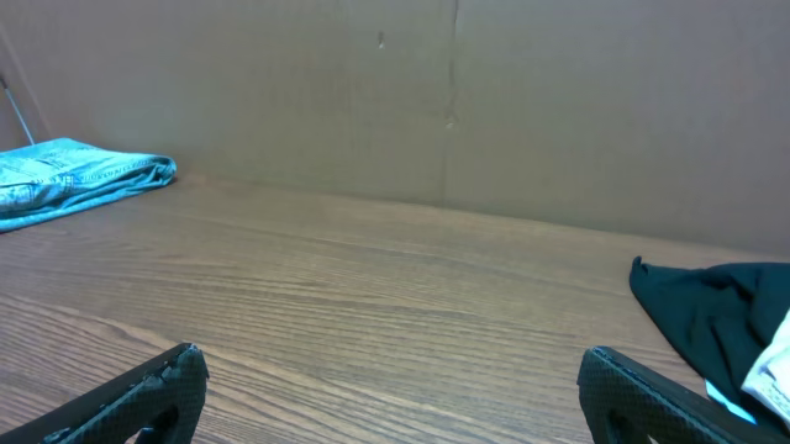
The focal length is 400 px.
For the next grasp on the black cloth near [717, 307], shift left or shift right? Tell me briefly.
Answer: Looks like right.
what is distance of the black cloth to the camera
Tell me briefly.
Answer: Approximately 39.4 centimetres.
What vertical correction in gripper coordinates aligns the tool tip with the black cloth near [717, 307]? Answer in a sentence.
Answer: It's 17.2 centimetres down.
